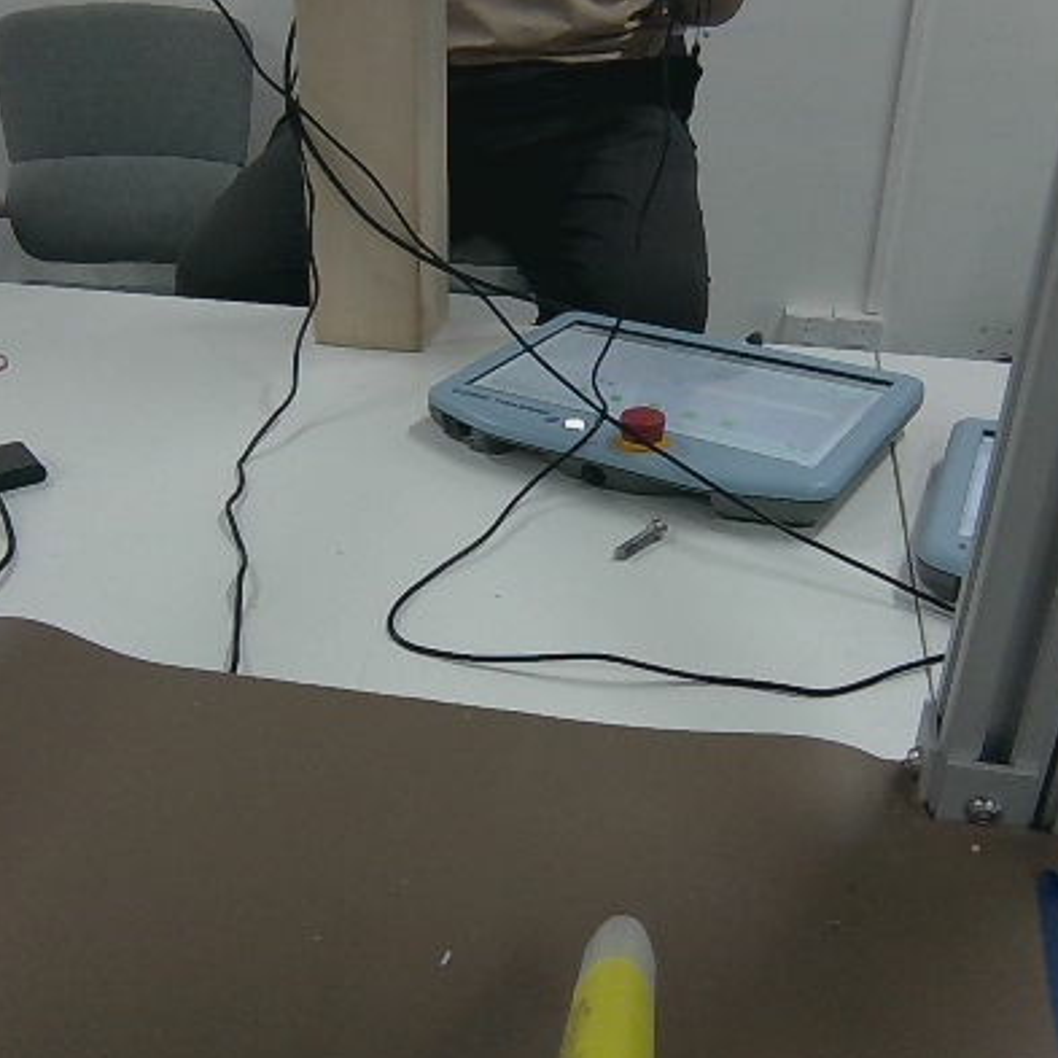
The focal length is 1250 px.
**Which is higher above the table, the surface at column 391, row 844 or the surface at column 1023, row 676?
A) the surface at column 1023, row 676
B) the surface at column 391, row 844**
A

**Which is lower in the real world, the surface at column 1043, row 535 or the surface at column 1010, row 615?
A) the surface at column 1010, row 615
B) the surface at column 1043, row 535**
A

